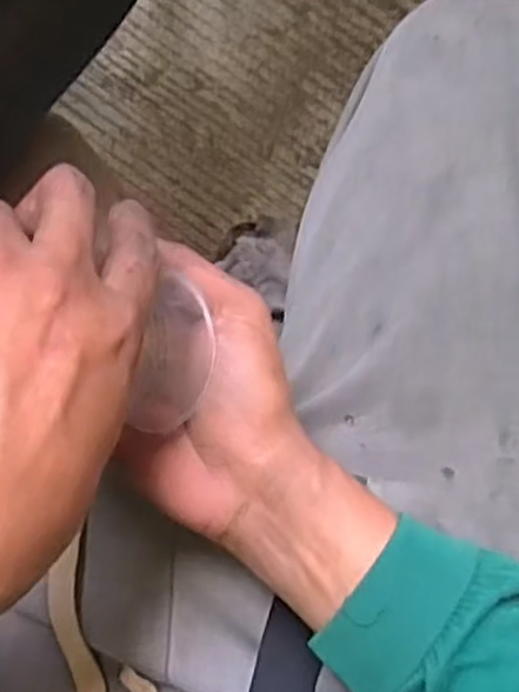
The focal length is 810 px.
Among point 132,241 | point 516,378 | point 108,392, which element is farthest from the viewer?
point 516,378

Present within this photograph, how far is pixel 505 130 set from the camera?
0.37m

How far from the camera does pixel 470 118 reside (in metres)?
0.38

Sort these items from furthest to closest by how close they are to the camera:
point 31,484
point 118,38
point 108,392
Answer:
point 118,38
point 108,392
point 31,484

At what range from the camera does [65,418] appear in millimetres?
216

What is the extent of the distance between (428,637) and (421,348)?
13.0 centimetres

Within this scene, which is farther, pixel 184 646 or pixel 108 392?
pixel 184 646

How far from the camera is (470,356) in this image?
369mm

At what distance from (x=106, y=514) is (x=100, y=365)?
19.4 centimetres

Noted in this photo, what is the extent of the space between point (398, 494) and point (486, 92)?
0.589ft

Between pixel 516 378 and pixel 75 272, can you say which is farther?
pixel 516 378

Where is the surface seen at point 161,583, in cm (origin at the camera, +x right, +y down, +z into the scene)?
(-5.0, 12.2, 40.1)

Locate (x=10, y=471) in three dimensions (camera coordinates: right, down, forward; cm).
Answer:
(-6.3, 3.2, 19.9)

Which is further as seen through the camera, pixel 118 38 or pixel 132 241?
pixel 118 38

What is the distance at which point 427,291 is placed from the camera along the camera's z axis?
0.38m

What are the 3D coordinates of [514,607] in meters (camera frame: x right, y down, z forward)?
(0.103, 0.106, 0.323)

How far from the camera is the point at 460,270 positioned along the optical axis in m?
0.37

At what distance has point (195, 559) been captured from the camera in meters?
0.40

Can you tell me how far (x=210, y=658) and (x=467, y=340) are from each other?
0.644 ft

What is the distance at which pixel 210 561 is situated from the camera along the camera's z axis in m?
0.40

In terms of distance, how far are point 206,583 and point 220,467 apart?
0.10m

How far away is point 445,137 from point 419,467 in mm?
146

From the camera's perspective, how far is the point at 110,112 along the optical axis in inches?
31.57
